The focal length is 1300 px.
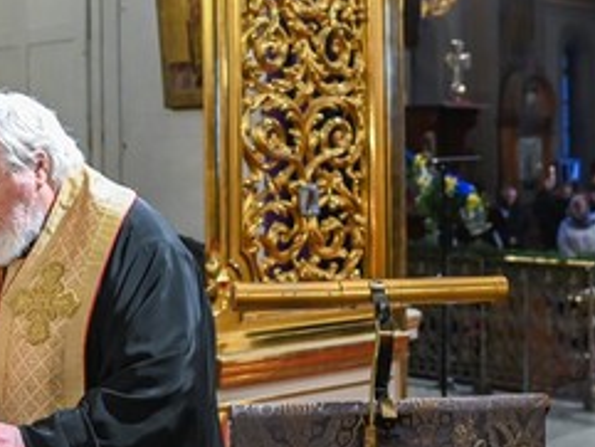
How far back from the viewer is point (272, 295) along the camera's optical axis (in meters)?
3.80

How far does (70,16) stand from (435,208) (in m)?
2.94

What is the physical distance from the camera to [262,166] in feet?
14.3

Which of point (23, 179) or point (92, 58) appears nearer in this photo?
point (23, 179)

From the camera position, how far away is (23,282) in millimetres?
2862

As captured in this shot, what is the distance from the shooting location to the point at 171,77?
559cm

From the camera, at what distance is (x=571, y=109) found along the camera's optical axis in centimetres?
2371

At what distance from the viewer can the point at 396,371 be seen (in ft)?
14.7

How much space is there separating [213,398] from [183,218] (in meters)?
2.77

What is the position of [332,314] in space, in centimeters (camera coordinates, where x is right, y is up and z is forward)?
(12, -32, 466)

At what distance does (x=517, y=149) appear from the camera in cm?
1878

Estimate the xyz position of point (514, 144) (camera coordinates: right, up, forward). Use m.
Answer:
(3.05, 1.13, 18.70)

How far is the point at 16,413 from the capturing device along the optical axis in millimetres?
2816

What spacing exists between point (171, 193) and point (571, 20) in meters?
19.2

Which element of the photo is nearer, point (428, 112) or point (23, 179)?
point (23, 179)

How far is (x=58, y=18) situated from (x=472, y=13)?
39.0 feet

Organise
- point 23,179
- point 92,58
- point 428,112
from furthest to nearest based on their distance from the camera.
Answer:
point 428,112
point 92,58
point 23,179

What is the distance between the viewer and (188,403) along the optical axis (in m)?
2.65

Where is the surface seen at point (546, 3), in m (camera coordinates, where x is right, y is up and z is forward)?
(4.33, 3.85, 23.07)

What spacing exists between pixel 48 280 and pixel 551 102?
18.2 metres

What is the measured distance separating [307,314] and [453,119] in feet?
24.6

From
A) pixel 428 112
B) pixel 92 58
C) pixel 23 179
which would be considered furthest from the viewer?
pixel 428 112
